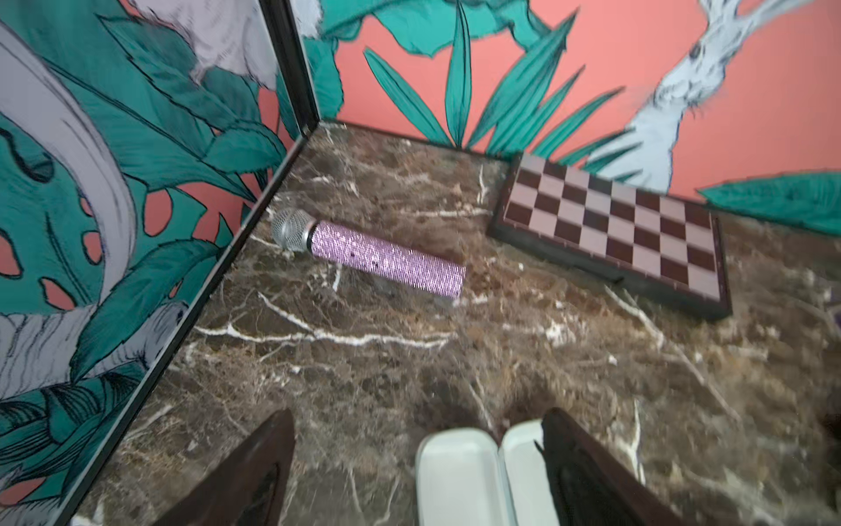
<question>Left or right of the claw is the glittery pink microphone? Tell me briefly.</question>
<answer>Left.</answer>
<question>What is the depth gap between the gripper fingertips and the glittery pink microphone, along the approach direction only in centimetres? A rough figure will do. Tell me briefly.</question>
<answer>24 cm or so.</answer>
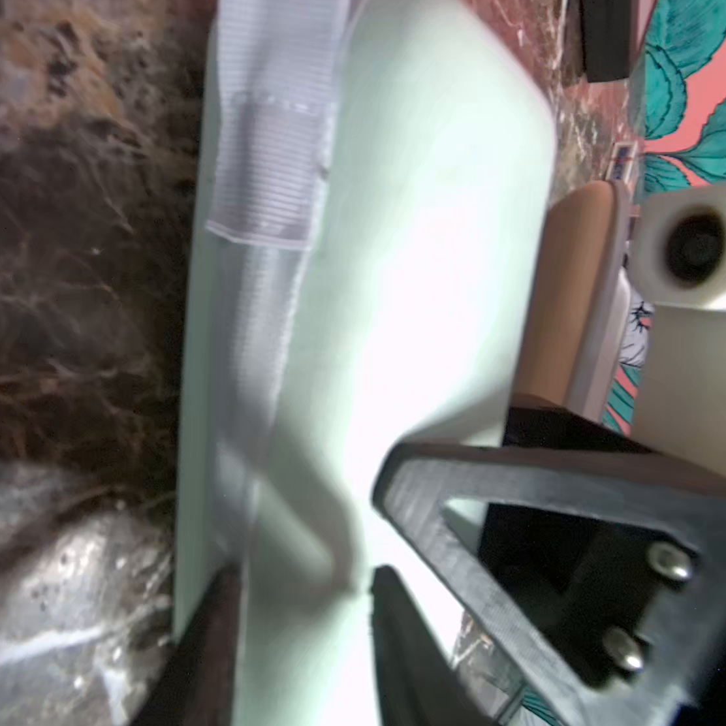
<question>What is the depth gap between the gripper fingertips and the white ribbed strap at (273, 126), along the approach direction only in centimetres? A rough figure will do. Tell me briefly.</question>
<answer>2 cm or so.</answer>
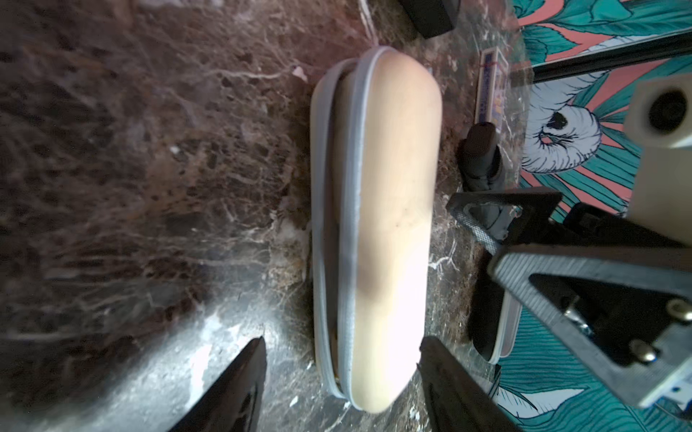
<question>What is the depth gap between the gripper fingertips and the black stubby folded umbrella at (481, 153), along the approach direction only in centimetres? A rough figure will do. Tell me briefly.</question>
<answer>19 cm or so.</answer>
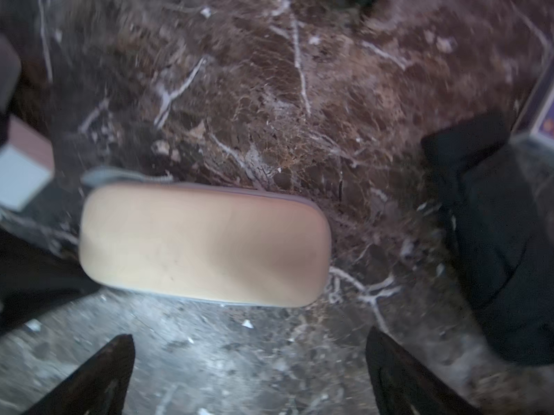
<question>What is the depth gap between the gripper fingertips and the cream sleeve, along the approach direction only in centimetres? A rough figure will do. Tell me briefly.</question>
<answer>7 cm or so.</answer>
